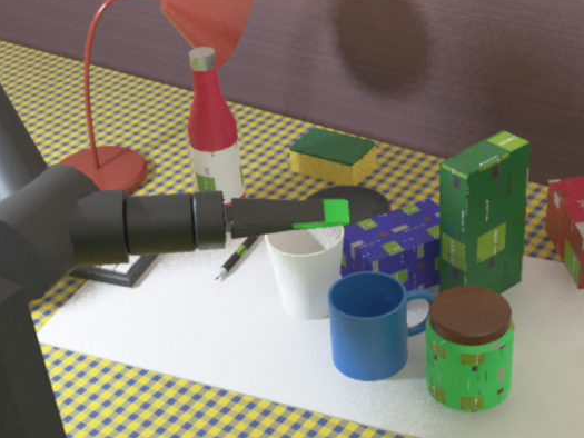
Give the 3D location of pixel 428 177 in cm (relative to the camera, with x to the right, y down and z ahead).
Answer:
(18.2, -5.6, 138.7)

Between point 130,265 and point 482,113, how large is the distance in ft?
1.994

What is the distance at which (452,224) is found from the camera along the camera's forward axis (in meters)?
1.084

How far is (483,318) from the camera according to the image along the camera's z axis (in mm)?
973

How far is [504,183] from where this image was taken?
1.080 m

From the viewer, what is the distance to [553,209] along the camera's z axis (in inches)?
47.83

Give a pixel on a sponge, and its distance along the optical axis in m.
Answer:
(333, 156), 1.376 m

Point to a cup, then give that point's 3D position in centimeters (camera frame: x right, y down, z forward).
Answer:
[306,271], at (1.5, 5.6, 110.2)

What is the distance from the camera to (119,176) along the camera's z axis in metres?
1.420

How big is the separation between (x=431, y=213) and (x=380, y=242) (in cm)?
8.0

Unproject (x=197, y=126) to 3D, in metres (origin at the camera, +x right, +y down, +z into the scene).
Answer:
(-0.113, -0.111, 1.241)

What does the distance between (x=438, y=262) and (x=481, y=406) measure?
0.707ft

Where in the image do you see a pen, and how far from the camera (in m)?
(236,256), 1.249 m

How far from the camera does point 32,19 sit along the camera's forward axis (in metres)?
2.086

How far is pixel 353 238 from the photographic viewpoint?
116.4cm

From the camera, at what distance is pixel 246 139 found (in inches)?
59.64

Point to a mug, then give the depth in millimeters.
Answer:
(373, 337), 1027 millimeters
